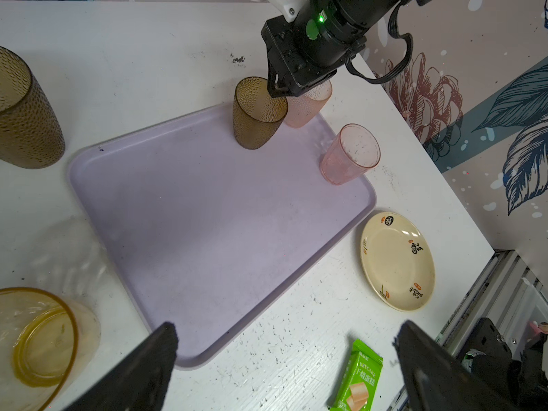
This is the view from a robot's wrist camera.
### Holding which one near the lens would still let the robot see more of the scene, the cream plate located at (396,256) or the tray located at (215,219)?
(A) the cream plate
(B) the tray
(A)

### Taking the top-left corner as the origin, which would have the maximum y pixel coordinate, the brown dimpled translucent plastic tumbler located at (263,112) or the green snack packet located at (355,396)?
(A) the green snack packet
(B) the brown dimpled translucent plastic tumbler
(A)

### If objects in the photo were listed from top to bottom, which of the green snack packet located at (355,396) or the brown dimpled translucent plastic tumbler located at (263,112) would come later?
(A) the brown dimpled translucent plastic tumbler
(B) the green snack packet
(B)

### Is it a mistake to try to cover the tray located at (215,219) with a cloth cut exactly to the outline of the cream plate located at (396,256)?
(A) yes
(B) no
(A)

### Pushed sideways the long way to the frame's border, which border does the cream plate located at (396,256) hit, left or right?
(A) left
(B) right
(A)

